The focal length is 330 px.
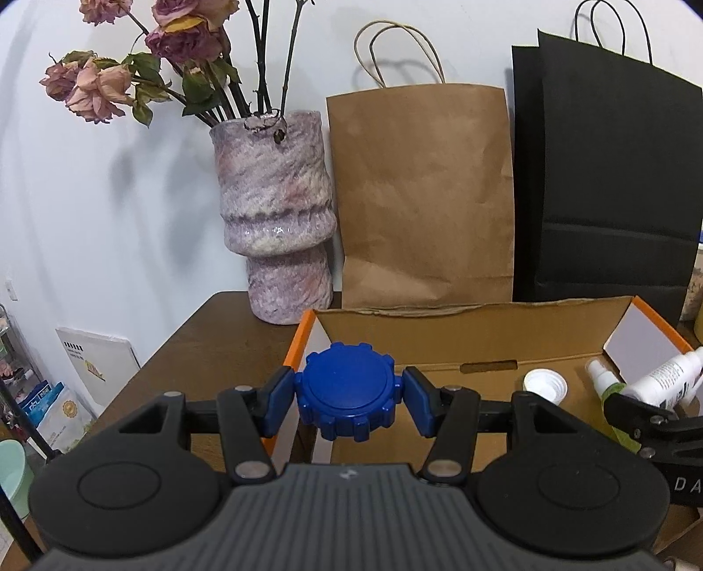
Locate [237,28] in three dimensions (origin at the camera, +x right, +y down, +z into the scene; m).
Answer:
(-0.151, -0.355, 0.314)

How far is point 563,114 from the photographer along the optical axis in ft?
0.736

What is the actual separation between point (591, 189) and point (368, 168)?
0.238 meters

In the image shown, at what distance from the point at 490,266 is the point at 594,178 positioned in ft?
0.502

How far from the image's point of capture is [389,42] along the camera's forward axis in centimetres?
30.8

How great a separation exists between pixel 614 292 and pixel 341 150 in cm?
35.0

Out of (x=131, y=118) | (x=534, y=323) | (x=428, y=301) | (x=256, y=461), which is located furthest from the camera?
(x=131, y=118)

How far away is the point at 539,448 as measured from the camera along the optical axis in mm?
58

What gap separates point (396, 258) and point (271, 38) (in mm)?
332

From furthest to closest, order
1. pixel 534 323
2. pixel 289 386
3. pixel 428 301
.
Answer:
pixel 428 301, pixel 534 323, pixel 289 386

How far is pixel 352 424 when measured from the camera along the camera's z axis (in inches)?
4.94

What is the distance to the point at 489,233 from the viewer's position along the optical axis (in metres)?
0.325

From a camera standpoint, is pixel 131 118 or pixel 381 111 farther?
pixel 131 118

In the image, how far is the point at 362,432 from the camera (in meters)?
0.125

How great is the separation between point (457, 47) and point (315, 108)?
19.5 cm

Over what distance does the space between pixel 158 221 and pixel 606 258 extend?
64.0cm

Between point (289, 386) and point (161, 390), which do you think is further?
point (161, 390)

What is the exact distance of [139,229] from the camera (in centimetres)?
49.6

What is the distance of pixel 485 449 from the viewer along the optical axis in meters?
0.204

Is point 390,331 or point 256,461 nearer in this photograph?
point 256,461

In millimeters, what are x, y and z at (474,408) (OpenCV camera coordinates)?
(36, 33, 86)

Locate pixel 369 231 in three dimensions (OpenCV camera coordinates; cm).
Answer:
(2.2, -7.0, 36.9)

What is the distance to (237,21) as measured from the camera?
0.309 meters
